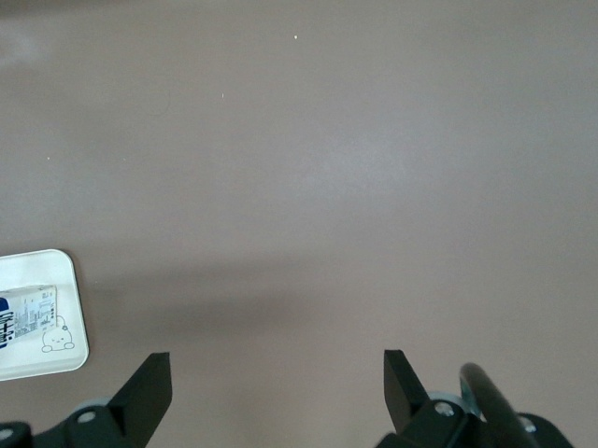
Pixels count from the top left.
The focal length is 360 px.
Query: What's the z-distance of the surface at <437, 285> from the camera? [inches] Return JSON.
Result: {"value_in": 24.5}
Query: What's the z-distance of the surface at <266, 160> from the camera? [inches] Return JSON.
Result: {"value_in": 24.3}
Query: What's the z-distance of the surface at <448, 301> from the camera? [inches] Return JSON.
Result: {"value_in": 24.6}
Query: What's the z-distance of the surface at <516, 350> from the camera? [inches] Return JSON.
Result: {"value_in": 24.7}
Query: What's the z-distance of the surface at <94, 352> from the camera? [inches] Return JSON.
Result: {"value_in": 25.4}
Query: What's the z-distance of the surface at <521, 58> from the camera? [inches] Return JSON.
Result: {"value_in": 23.5}
